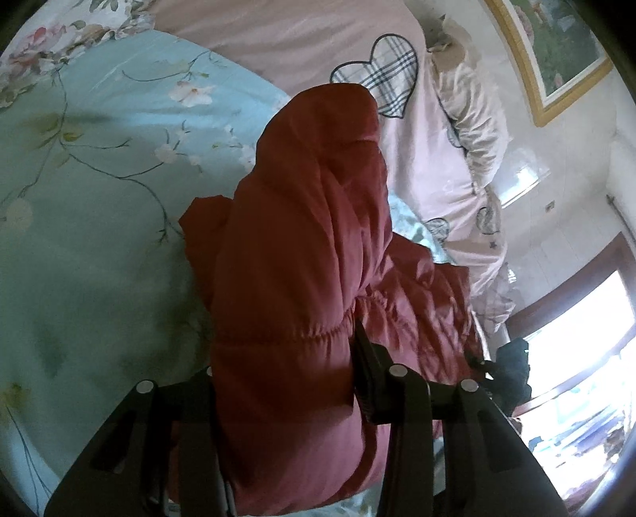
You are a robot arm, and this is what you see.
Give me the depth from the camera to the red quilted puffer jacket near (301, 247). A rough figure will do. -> 89 millimeters
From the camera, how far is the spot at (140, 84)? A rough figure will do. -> 203 millimeters
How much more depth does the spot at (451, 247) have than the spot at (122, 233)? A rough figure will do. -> 688 millimeters
